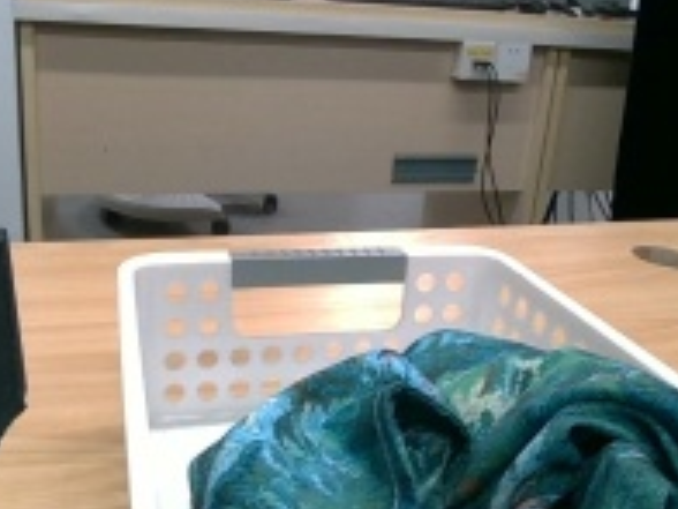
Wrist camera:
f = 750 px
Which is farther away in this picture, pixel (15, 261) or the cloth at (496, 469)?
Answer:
I think pixel (15, 261).
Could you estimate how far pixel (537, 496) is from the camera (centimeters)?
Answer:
Close to 17.0 cm.
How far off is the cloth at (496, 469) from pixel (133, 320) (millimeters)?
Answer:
Around 129 mm, point to point.
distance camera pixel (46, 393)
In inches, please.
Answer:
Somewhere near 13.6 in.
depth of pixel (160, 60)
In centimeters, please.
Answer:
It's 142.5 cm away.
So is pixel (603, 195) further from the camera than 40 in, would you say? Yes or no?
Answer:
yes
